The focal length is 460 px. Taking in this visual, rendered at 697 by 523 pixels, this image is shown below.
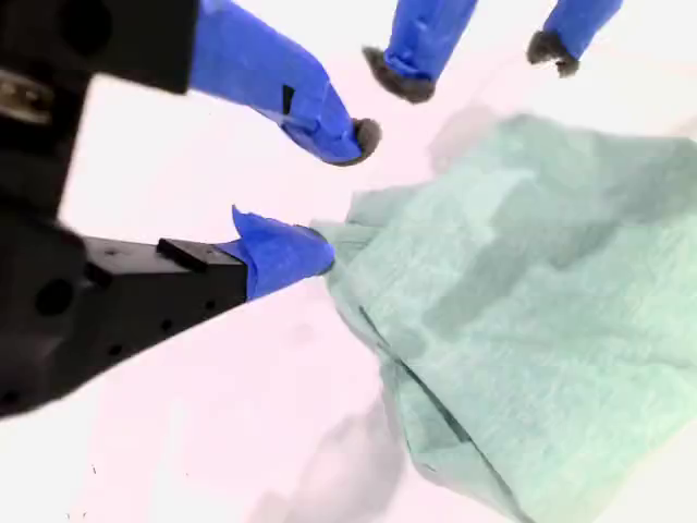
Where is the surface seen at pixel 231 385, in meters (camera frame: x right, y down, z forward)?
(-0.080, 0.083, 0.266)

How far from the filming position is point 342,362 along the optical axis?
0.23 m

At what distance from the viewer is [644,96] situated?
0.21 m

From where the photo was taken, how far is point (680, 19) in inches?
8.70

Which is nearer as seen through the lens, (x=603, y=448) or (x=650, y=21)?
(x=603, y=448)

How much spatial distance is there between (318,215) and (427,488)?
0.17m

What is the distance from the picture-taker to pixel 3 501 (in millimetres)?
323

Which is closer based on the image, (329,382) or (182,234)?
(329,382)

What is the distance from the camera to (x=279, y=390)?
24.7cm

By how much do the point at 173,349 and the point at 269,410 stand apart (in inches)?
3.88

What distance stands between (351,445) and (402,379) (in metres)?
0.04

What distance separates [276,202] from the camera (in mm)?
319

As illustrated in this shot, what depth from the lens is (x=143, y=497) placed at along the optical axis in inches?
10.33

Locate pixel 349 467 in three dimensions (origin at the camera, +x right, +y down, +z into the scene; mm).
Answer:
(-10, 105, 209)

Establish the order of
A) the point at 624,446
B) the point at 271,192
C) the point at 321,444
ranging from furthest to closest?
the point at 271,192
the point at 321,444
the point at 624,446

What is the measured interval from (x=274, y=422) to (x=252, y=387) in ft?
0.09

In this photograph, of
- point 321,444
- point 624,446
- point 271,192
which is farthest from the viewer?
point 271,192

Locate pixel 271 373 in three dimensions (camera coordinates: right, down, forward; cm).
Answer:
(-5.5, 7.2, 25.5)

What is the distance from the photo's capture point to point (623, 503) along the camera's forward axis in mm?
155

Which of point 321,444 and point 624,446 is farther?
point 321,444

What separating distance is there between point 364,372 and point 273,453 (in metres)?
0.06

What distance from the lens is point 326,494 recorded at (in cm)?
20.9

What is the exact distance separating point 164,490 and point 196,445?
2.9 centimetres
